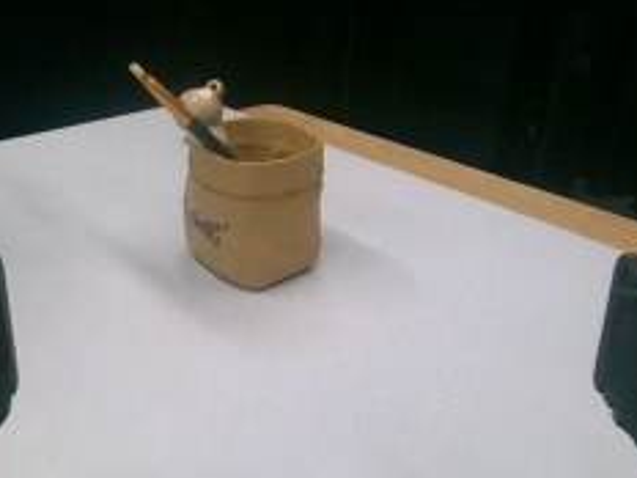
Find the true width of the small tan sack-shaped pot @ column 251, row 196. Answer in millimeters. Approx. 76 mm
